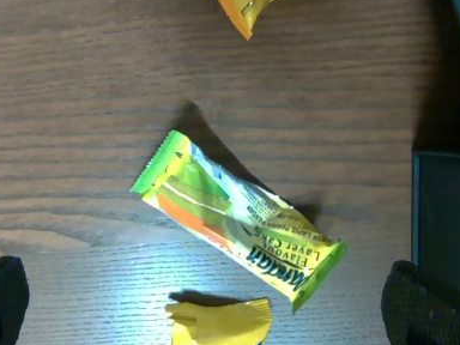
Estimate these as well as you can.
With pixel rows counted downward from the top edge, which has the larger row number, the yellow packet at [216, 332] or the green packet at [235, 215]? the yellow packet
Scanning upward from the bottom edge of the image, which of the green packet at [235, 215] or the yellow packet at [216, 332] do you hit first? the yellow packet
